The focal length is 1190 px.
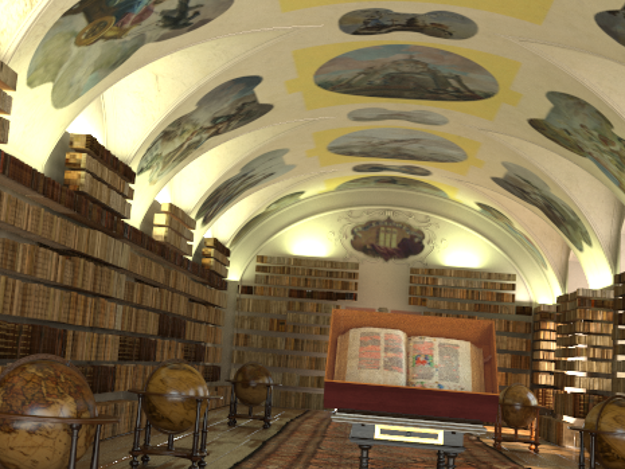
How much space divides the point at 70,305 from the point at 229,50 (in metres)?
5.70

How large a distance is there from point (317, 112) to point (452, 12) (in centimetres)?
818

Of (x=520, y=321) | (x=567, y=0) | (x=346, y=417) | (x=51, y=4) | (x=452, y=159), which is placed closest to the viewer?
(x=346, y=417)

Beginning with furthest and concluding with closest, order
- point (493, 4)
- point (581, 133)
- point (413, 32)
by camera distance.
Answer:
point (581, 133) → point (413, 32) → point (493, 4)

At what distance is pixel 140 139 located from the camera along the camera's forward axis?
22.6 metres

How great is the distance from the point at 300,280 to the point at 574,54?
1992 cm

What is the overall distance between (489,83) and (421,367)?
52.1 feet

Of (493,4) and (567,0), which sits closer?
(567,0)

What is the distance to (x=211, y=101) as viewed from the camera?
23.4 metres

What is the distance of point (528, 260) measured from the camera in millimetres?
39801

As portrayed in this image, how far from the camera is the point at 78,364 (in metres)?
20.3

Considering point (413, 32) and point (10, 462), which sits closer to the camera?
point (10, 462)

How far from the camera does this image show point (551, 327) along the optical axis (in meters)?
37.4

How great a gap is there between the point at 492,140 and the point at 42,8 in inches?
640

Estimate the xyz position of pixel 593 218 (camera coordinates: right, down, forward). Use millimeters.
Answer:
(6923, -419, 29878)

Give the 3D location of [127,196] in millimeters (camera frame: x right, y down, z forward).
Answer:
(-3460, -700, 22095)

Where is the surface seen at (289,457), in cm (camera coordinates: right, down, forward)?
(-37, 351, 1913)

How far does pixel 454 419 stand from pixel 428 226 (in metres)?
31.4

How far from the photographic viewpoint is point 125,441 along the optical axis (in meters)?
19.9

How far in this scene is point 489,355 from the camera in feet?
29.5

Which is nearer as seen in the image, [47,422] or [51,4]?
[47,422]

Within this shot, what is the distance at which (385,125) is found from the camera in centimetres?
2990

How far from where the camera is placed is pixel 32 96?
54.0 feet
